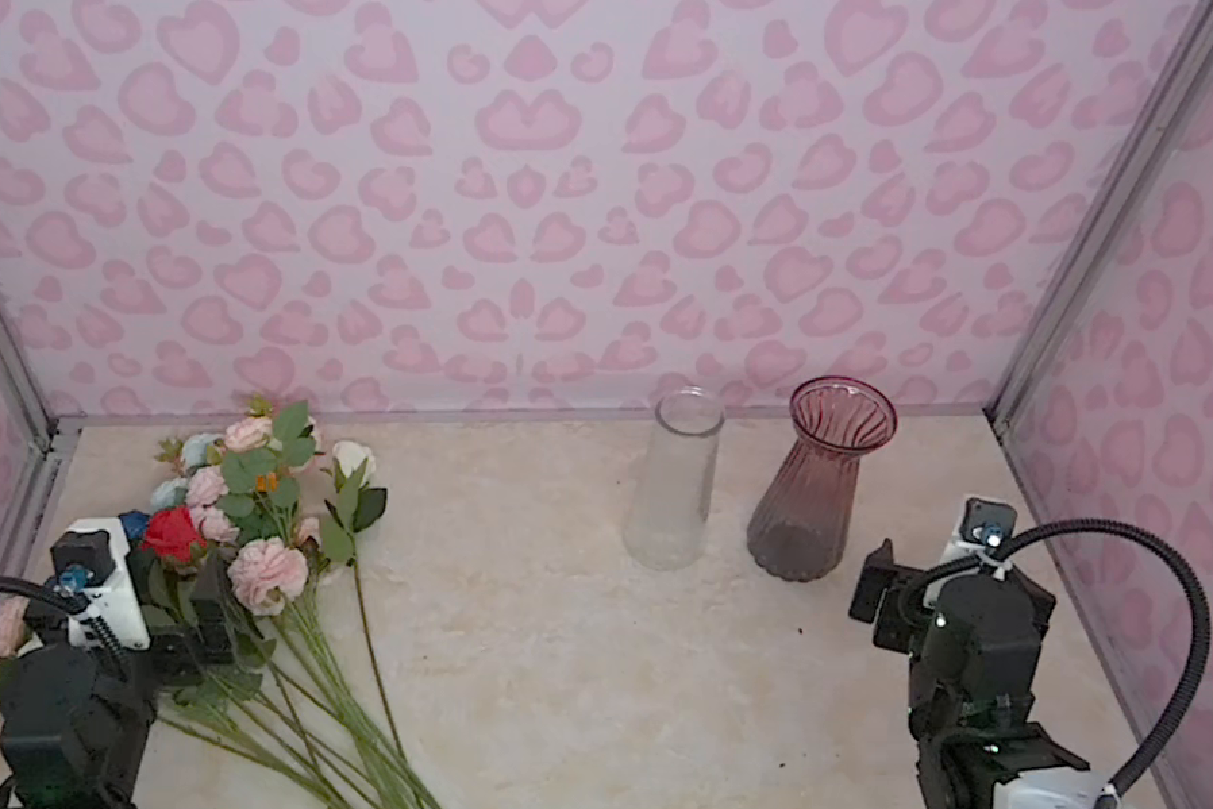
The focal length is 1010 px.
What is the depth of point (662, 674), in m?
1.01
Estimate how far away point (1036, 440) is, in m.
1.23
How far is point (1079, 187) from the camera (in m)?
1.04
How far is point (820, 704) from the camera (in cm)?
99.3
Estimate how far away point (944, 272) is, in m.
1.12
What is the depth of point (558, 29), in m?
0.92
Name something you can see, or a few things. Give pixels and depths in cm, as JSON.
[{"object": "pink rose spray stem", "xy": [289, 705], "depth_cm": 96.7}, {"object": "clear glass vase", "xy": [665, 522], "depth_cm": 109.1}]
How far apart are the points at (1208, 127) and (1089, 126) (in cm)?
9.6
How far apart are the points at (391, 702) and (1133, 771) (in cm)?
61.3
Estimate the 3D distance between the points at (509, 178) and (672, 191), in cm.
16.8
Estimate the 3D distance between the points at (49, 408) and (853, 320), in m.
0.97
